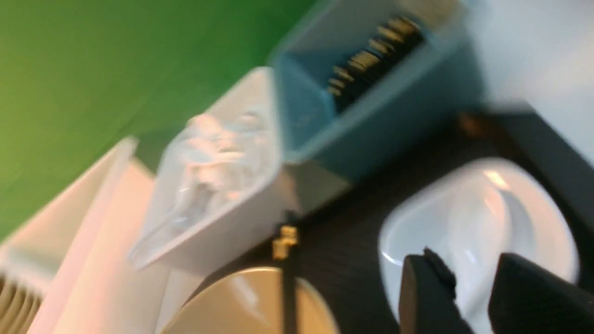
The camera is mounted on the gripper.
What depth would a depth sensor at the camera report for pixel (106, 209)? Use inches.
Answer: Around 21.0 inches
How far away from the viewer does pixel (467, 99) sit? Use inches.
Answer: Around 15.4 inches
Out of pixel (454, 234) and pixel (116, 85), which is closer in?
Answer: Pixel (454, 234)
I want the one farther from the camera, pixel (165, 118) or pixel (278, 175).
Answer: Pixel (165, 118)
